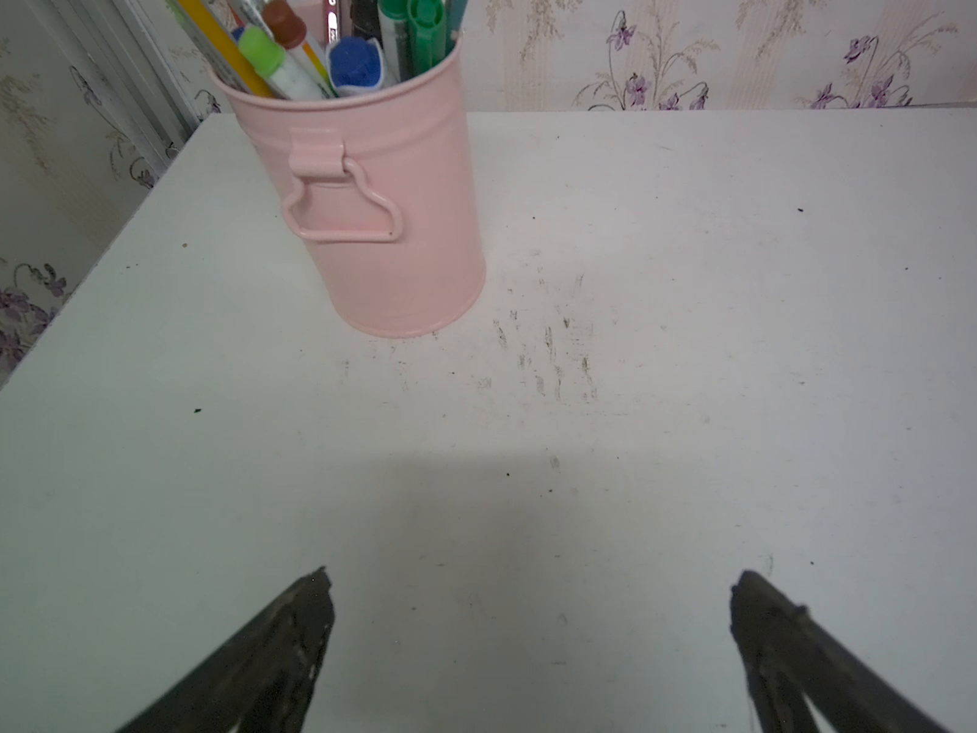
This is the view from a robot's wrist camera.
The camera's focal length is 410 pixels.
How far away is the pink cup from the hand's fingertips? Reply in plain English.
The pink cup lies roughly 0.144 m from the fingertips.
